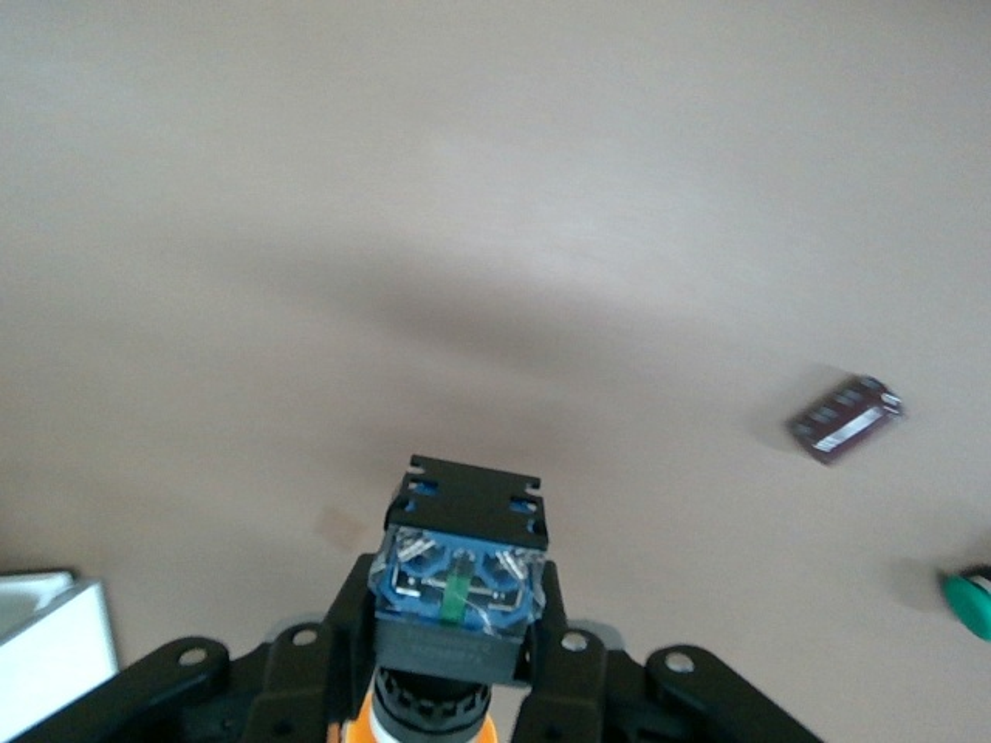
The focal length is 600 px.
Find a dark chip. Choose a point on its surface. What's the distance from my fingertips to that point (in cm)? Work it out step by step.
Where the fingertips would meet: at (460, 592), depth ≈ 16.4 cm
Dark chip: at (844, 418), depth ≈ 33.4 cm
Forward = object depth − fingertip depth = 33.4 − 16.4 = 17.0 cm
Right of the fingertips ≈ 20.4 cm
Down from the fingertips ≈ -3.5 cm
Distance = √(forward² + right² + down²) = √(17.0² + 20.4² + (-3.5)²) = 26.8 cm
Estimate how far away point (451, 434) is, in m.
0.376
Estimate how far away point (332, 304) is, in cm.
36.7
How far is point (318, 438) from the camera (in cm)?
38.4
